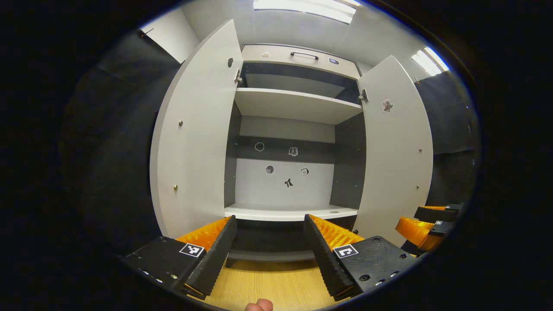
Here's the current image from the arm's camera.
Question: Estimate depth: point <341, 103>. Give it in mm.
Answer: Point <341, 103> sits about 384 mm away.

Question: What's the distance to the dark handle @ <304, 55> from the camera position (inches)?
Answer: 14.0 in, roughly.

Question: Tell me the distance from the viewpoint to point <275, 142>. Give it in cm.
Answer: Estimated at 62.7 cm.

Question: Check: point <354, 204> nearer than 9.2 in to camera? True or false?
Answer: false

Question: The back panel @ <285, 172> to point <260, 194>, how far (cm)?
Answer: The distance is about 16.1 cm.

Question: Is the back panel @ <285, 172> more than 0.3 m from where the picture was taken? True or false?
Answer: true

